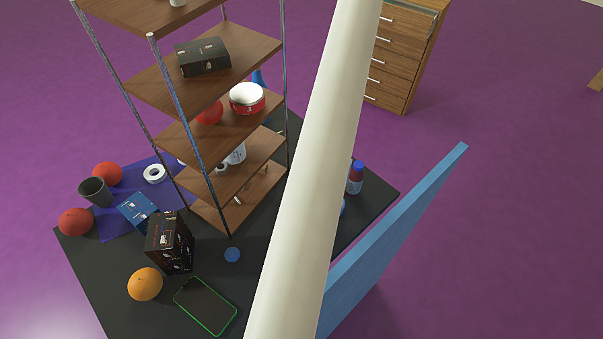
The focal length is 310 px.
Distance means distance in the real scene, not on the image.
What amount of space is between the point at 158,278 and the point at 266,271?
63.3 cm

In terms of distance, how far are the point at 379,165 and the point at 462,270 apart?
730 millimetres

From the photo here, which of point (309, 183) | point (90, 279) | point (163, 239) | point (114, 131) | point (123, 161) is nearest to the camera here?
point (309, 183)

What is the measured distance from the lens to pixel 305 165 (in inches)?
9.93

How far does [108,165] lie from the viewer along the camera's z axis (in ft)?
3.016

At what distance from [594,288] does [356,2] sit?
6.460 ft

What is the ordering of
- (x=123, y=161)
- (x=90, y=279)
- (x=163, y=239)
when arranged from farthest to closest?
1. (x=123, y=161)
2. (x=90, y=279)
3. (x=163, y=239)

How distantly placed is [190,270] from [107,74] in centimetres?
232.1

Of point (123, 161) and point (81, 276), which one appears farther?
point (123, 161)

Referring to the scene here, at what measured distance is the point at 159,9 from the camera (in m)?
0.421

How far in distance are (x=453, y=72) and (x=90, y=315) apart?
288.4 centimetres

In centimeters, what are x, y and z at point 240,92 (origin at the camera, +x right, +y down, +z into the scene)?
(-14.1, -17.8, 71.4)

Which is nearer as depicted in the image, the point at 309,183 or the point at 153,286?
the point at 309,183

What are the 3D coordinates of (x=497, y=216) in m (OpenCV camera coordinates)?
(1.100, 0.267, 1.738)

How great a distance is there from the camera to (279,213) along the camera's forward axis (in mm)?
248

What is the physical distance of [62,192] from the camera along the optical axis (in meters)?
1.793

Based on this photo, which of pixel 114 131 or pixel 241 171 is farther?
pixel 114 131

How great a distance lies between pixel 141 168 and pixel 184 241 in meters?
0.377

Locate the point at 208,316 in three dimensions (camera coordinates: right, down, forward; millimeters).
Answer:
(-220, 349, 733)

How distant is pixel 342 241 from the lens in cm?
86.0

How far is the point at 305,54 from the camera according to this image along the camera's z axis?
2664 millimetres

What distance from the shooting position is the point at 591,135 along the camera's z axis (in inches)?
83.92

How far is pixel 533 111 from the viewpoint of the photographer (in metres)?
2.267
